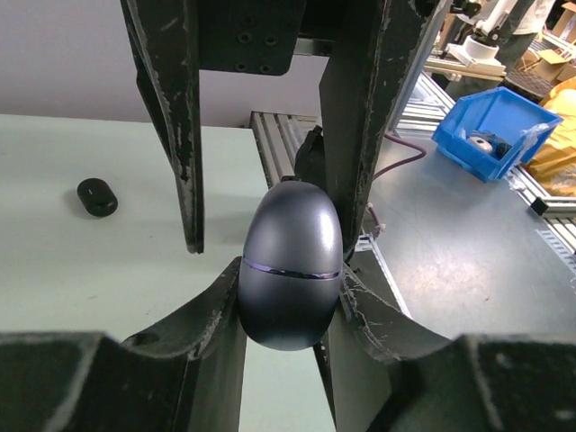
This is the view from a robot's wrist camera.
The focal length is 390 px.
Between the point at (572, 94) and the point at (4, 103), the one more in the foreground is the point at (4, 103).
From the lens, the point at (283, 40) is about 14.8 cm away.
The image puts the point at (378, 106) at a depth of 11.8 cm.
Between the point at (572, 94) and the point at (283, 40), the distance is 145.5 cm.
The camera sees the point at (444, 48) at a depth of 140.7 cm.
